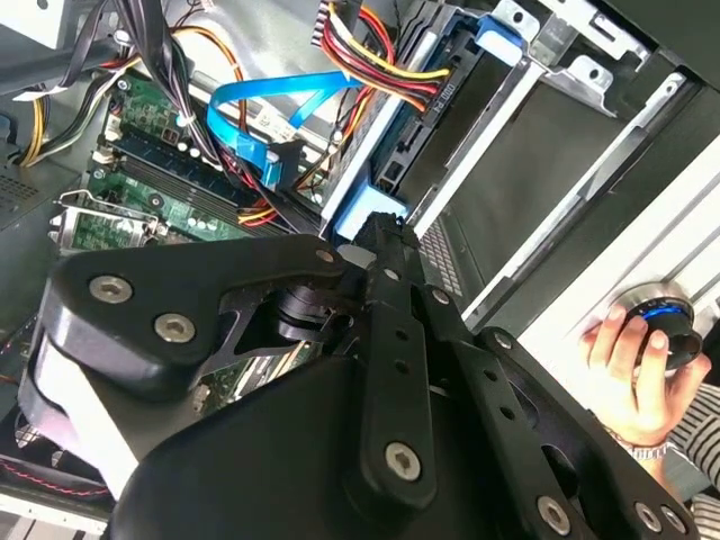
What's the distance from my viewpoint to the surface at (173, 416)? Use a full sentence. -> The camera is separated from the surface at (173, 416) by 0.068 metres.
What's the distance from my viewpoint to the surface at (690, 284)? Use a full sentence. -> The camera is separated from the surface at (690, 284) by 0.404 metres.
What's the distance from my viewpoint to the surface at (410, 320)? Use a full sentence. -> The camera is separated from the surface at (410, 320) by 0.098 metres.
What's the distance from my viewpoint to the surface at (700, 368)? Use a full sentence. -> The camera is separated from the surface at (700, 368) by 0.391 metres.
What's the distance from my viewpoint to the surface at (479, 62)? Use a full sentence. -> The camera is separated from the surface at (479, 62) by 0.164 metres.
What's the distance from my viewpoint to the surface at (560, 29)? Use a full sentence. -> The camera is separated from the surface at (560, 29) by 0.161 metres.
